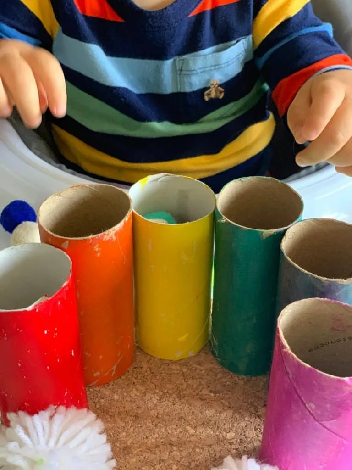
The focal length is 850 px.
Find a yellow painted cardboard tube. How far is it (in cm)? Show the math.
Pixel: (173, 265)
Edge pixels: (173, 175), (173, 358)
Apparent size = 358 - 175 = 183 px
True size ≈ 9.9 cm
Depth = focal length · true size / apparent size = 850 · 9.9 / 183 = 46.0 cm
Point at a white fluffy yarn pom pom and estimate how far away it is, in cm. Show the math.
Pixel: (25, 234)
Edge pixels: (11, 239), (38, 229)
Apparent size = √((38 - 11)² + (239 - 229)²) = 29 px
True size ≈ 1.7 cm
Depth = focal length · true size / apparent size = 850 · 1.7 / 29 = 49.8 cm
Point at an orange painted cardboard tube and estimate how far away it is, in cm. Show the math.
Pixel: (97, 271)
Edge pixels: (84, 184), (114, 378)
Apparent size = √((114 - 84)² + (378 - 184)²) = 196 px
True size ≈ 10.3 cm
Depth = focal length · true size / apparent size = 850 · 10.3 / 196 = 44.7 cm
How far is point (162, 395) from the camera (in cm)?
45.5
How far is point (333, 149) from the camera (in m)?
0.44
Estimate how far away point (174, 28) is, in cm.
55.3
